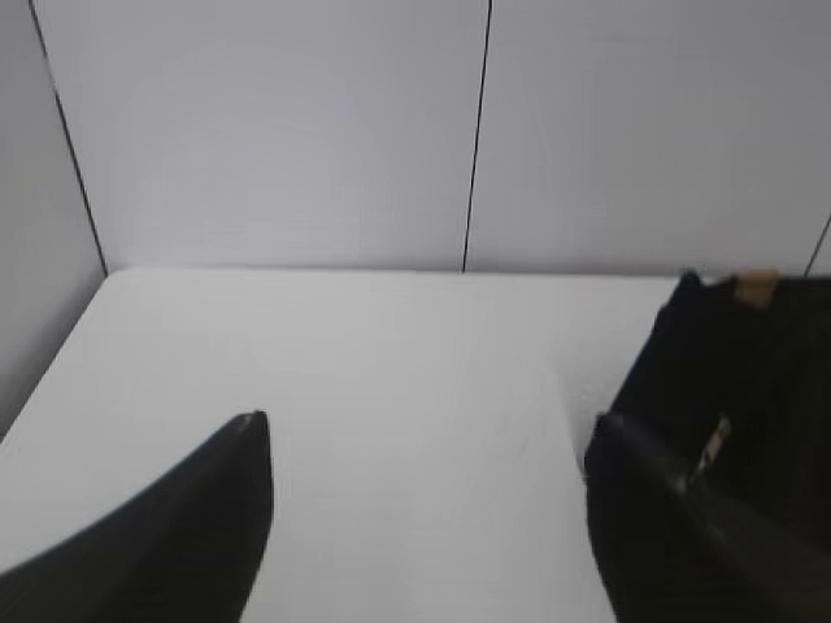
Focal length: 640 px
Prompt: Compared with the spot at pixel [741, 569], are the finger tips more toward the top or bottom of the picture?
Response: The finger tips are nearer the top of the picture than the spot at pixel [741, 569].

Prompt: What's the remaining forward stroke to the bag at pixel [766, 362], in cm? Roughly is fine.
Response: Moving straight along its axis, the tool tip reaches the level of the bag at pixel [766, 362] after 21 cm.

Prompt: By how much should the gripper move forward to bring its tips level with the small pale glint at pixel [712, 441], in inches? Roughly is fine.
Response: The axial distance from the jaws to the small pale glint at pixel [712, 441] is 8 in.

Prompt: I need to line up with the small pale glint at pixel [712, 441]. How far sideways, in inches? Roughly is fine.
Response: Centering the tool tip on the small pale glint at pixel [712, 441] calls for a sideways translation of 7 in right.

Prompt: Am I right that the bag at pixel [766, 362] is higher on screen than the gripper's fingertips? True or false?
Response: True.

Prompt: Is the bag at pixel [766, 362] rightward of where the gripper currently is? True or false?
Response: True

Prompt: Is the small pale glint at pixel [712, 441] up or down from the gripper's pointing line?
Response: For pointing at the small pale glint at pixel [712, 441], the required vertical shift in the gripper's frame is down.

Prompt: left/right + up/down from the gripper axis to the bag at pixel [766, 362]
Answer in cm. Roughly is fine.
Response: To center the bag at pixel [766, 362] on the tool axis, the gripper moves 18 cm right and 9 cm down.

